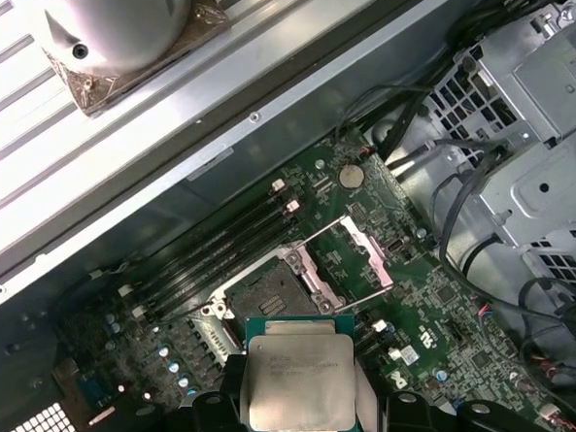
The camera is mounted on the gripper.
Which object lies further away from the lens, the point at (268, 319) or the swung-open metal-frame cpu cover seen at (372, 255)? Answer: swung-open metal-frame cpu cover seen at (372, 255)
Which object lies further away from the lens, the point at (470, 122) or the point at (174, 141)? Answer: point at (470, 122)
Which object lies further away from the lens, the point at (272, 24) or the point at (224, 406)? Answer: point at (272, 24)
Which object lies further away from the lens, the point at (22, 303) or the point at (452, 81)? Answer: point at (452, 81)
